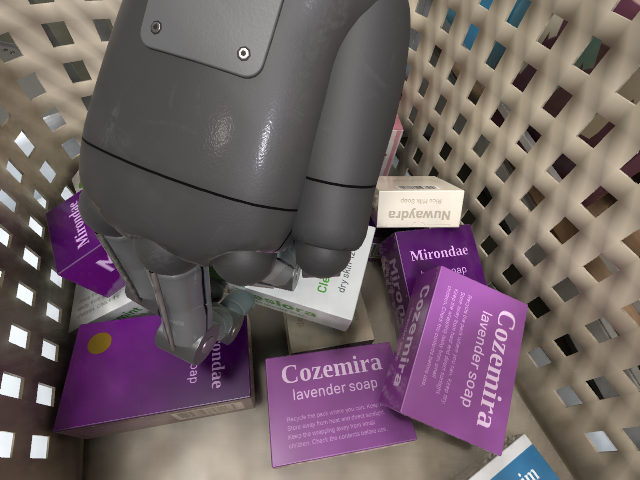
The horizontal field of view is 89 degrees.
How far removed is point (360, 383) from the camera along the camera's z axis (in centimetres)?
19.0

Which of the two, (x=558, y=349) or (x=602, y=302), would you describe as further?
(x=558, y=349)

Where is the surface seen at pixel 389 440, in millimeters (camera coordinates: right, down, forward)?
(37, 107, 174)

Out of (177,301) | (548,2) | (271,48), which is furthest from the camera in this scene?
(548,2)

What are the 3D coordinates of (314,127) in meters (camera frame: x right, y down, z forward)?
(-0.001, -0.029, 0.085)

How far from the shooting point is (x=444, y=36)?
22.7 cm

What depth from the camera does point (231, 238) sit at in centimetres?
8.7

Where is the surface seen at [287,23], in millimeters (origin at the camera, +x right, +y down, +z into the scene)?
(-8, -51, 76)

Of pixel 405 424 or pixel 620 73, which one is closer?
pixel 620 73

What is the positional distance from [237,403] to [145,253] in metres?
0.125

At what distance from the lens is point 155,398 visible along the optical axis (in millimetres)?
172

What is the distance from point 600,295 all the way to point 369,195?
0.154 m

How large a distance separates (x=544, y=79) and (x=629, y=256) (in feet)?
0.321

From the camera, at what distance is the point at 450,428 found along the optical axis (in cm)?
15.5

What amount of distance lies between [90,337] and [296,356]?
0.119 metres

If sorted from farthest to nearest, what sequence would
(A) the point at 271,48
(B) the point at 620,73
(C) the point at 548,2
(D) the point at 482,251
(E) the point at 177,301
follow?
(D) the point at 482,251
(C) the point at 548,2
(B) the point at 620,73
(E) the point at 177,301
(A) the point at 271,48

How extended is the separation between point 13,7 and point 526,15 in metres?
0.289

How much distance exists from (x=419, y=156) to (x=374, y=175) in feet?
3.209

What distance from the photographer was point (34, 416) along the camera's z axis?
0.157 metres

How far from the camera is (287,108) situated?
0.080m

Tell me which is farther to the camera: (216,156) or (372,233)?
(372,233)

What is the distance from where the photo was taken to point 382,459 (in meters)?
0.194

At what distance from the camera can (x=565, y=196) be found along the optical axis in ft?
0.566
